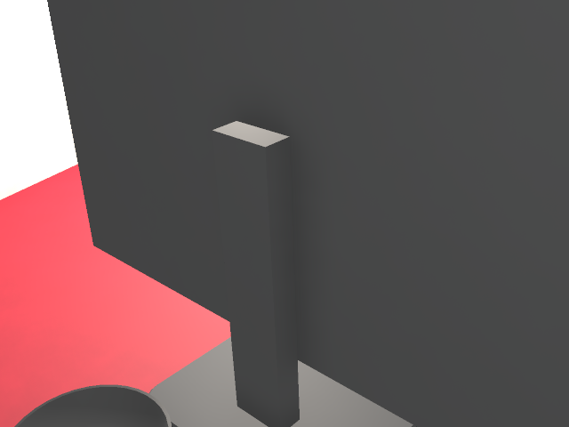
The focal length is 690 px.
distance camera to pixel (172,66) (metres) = 0.563
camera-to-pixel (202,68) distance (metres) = 0.539
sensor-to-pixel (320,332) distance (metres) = 0.557
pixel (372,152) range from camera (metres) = 0.451
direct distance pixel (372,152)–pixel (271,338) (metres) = 0.191
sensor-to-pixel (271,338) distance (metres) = 0.561
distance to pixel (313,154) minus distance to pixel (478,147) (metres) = 0.094
